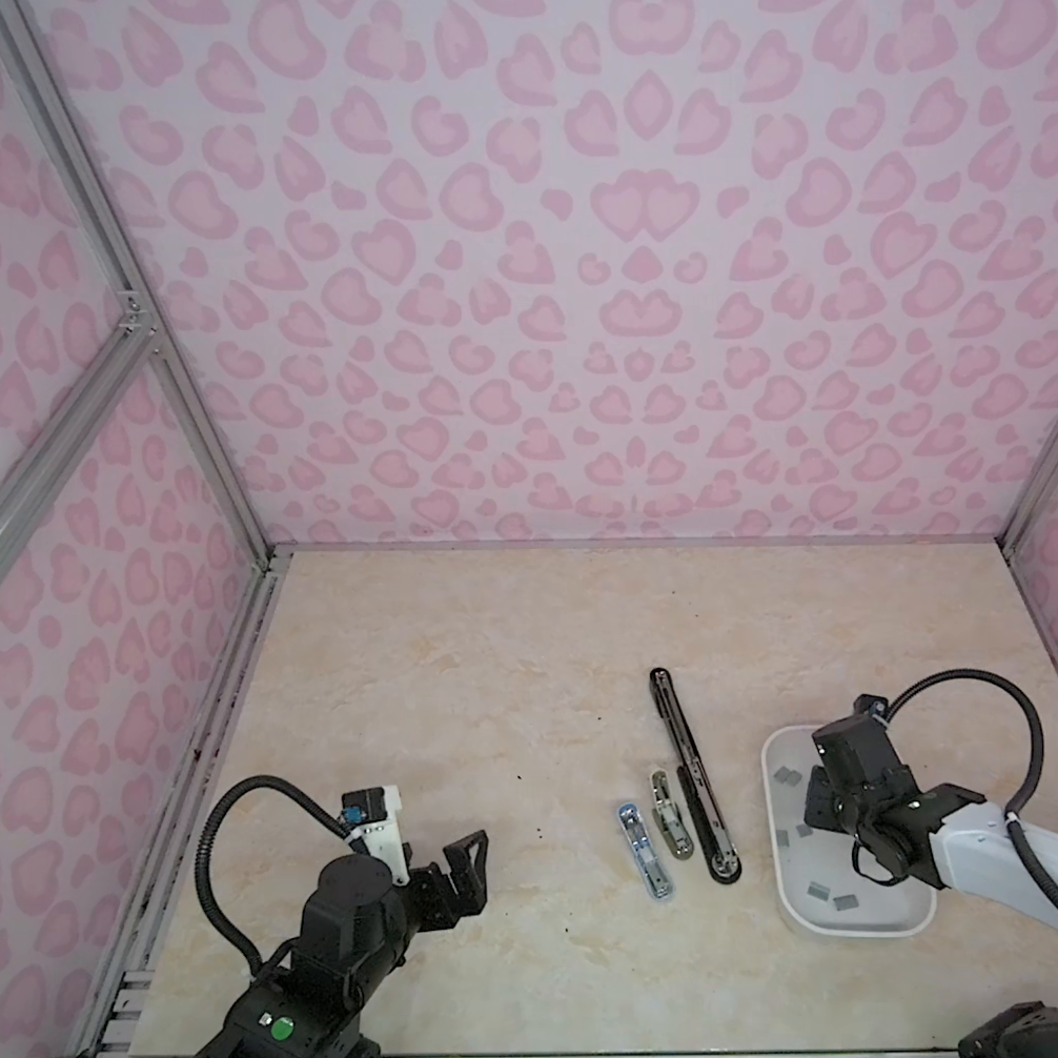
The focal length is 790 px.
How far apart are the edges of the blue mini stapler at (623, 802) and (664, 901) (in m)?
0.117
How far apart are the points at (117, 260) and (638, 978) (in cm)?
97.8
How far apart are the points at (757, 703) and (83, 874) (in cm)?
81.7
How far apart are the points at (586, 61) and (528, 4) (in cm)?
7.1
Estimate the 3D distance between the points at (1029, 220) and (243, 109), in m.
0.865
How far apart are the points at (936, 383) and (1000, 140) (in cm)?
29.5
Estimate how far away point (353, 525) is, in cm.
123.7
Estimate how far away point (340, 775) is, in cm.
99.2
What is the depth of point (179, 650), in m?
1.063
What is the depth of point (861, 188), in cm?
87.8
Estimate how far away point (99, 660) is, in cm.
90.1
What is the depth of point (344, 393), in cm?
106.5
